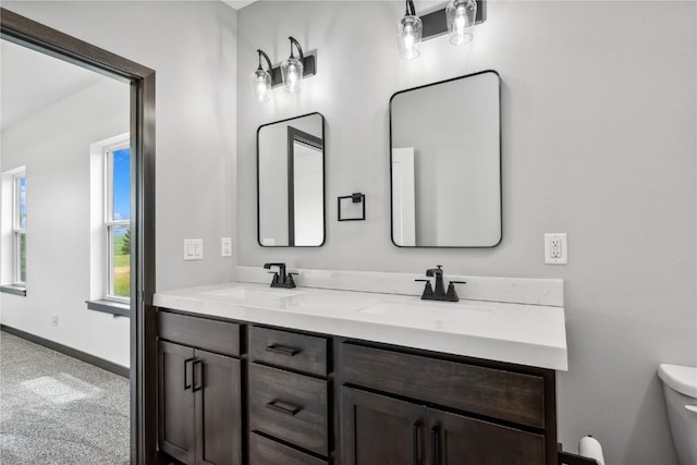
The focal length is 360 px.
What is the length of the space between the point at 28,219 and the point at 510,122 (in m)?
5.01

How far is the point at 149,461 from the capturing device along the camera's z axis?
1792mm

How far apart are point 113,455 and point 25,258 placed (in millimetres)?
3728

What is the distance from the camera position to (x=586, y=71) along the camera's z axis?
1.41 m

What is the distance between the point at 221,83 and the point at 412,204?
56.7 inches

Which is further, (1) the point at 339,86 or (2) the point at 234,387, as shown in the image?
(1) the point at 339,86

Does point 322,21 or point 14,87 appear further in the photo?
point 14,87

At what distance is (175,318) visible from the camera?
1.74 metres

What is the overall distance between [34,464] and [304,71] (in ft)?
8.34

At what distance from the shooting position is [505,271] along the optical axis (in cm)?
155

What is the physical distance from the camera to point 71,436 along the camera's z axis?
2.13 metres

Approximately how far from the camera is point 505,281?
1519 mm

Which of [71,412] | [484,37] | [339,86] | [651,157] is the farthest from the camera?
[71,412]

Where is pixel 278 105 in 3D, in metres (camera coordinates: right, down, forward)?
(-0.43, -0.77, 2.21)

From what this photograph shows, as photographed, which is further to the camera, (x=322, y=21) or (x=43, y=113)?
(x=43, y=113)

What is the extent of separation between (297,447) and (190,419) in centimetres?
65

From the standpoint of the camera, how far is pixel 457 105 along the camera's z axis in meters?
1.64

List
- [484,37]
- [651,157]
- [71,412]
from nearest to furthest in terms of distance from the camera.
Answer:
[651,157], [484,37], [71,412]

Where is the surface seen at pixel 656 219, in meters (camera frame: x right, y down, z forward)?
(1.10, -0.05, 1.30)

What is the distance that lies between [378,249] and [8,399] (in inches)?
117

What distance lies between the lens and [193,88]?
2082 mm

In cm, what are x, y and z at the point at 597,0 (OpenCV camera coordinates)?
(95, -89, 140)

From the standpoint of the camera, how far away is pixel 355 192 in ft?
6.27
